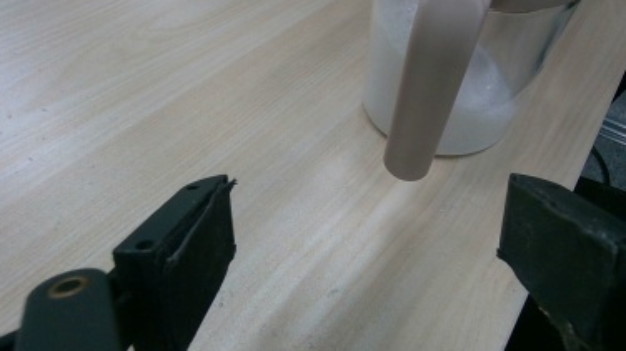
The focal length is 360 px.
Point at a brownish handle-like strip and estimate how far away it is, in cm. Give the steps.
Location: (453, 5)
Endpoints: (403, 69), (459, 89)
Span in the image = √((459 - 403)² + (89 - 69)²) = 59 px
True span ≈ 1.7 cm
Depth = focal length · true span / span in the image = 360 · 1.7 / 59 = 10.4 cm
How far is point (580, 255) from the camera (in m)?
0.068
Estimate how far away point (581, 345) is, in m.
0.069
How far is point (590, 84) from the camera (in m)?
0.218
